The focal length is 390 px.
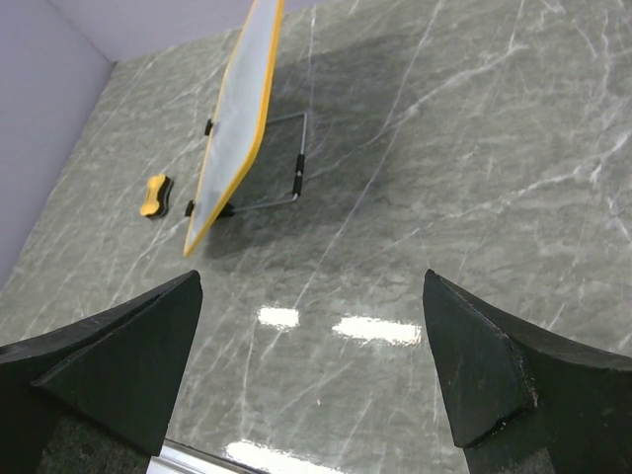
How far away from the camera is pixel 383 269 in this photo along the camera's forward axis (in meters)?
0.416

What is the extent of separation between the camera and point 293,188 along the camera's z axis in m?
0.509

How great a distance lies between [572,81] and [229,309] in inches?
18.48

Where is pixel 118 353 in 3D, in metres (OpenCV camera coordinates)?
(-0.049, 0.028, 0.091)

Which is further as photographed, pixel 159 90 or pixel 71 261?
pixel 159 90

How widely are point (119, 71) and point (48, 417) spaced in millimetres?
1014

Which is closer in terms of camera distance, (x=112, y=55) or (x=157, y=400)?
(x=157, y=400)

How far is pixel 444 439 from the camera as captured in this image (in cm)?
32.8

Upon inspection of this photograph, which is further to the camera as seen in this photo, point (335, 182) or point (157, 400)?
point (335, 182)

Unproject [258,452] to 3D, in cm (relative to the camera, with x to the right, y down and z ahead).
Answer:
(-6.6, 22.0, 38.9)

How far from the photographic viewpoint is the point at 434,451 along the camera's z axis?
0.328 meters

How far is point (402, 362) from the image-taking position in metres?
0.369

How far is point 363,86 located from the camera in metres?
0.543

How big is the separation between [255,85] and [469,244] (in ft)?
0.844

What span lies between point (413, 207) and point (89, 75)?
0.858 m

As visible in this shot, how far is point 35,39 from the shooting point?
0.794 metres

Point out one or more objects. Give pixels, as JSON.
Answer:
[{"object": "wire stand", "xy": [299, 174]}]

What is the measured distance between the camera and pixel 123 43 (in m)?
0.872
